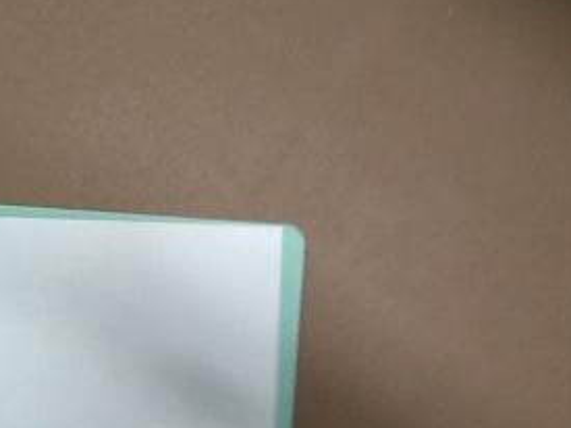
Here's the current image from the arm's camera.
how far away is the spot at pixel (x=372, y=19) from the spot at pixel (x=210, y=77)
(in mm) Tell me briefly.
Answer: About 81 mm apart.
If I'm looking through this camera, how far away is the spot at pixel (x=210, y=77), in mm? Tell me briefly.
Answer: The spot at pixel (x=210, y=77) sits about 391 mm away.
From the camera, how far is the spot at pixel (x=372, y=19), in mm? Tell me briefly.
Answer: Somewhere near 396 mm.
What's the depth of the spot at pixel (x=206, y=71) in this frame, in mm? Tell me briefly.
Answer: The spot at pixel (x=206, y=71) sits about 392 mm away.
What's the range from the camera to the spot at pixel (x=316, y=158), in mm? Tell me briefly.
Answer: It's 391 mm away.
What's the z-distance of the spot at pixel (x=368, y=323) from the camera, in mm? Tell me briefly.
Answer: 386 mm, roughly.
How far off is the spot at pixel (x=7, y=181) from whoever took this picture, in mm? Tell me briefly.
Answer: That's 384 mm.
